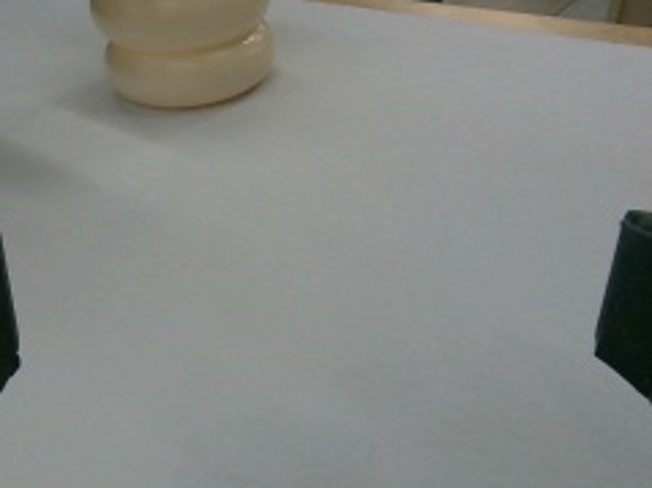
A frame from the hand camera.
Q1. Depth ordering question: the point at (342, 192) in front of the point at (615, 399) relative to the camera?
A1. no

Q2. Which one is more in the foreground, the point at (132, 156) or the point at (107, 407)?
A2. the point at (107, 407)

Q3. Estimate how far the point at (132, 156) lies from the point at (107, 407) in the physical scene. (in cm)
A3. 15.6 centimeters

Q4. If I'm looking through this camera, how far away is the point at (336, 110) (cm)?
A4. 32.5 centimeters

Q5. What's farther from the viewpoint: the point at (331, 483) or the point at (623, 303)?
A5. the point at (331, 483)

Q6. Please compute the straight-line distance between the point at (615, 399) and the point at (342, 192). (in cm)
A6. 13.2 centimeters

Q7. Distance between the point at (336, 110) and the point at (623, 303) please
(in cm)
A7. 24.9 centimeters

